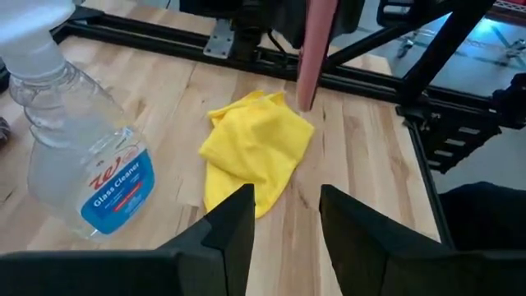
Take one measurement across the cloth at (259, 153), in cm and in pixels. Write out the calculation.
Physical size ≈ 15.6 cm
Endpoints: (202, 146), (300, 159)
Apparent size = √((300 − 202)² + (159 − 146)²) = 99 px
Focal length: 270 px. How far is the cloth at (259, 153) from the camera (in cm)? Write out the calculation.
Depth = focal length × physical size / apparent size = 270 × 15.6 / 99 = 42.5 cm
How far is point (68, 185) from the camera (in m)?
0.23
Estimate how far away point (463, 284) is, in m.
0.04
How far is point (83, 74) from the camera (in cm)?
20.9
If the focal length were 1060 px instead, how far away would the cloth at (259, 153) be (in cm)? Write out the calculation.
Depth = focal length × physical size / apparent size = 1060 × 15.6 / 99 = 167.0 cm
